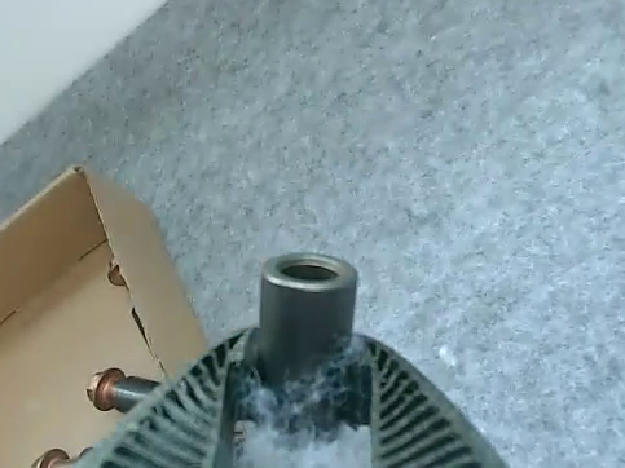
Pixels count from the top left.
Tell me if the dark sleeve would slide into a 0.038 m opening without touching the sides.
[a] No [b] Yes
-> b
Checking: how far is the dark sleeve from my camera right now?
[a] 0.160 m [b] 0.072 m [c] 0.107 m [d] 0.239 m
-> c
